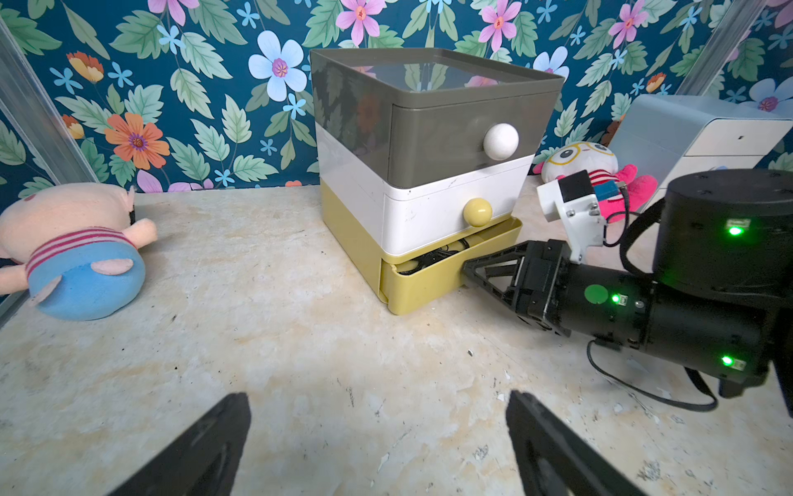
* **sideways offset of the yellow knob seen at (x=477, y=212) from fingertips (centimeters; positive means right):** 9.5
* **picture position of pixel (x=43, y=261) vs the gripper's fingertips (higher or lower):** higher
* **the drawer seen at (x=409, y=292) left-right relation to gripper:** right
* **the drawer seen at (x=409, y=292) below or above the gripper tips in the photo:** above
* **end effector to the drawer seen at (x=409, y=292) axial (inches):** 7.2
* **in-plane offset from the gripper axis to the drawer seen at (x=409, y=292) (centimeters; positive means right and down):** (2.7, 8.3)
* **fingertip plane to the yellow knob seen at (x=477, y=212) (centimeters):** 20.4
